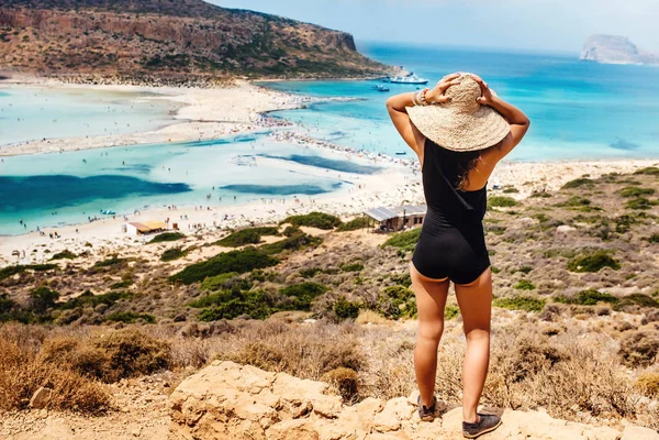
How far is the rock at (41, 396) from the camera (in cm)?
328.5
